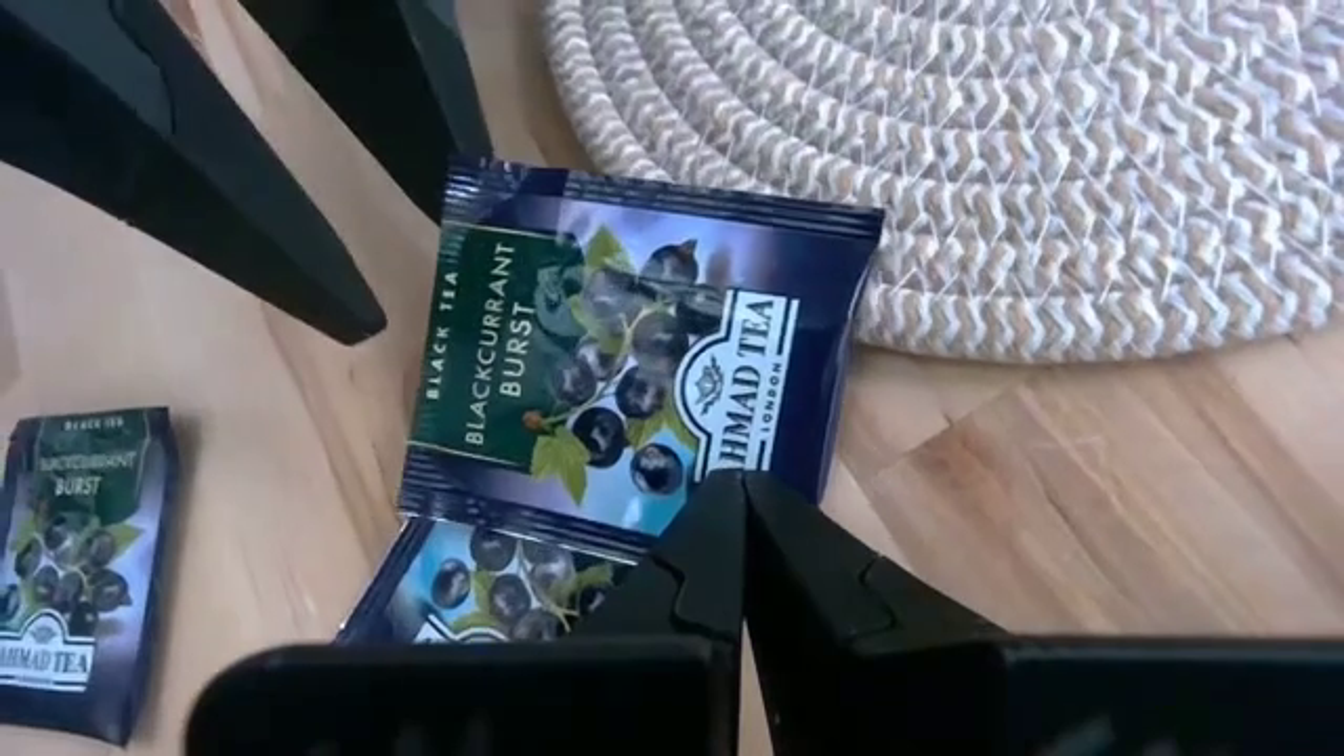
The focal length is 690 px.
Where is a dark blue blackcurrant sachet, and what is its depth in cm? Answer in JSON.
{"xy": [641, 311], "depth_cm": 11.5}
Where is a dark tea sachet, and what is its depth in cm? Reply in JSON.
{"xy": [473, 584], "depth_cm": 12.3}
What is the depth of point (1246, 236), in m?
0.10
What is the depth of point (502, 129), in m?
0.16
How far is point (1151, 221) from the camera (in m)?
0.10
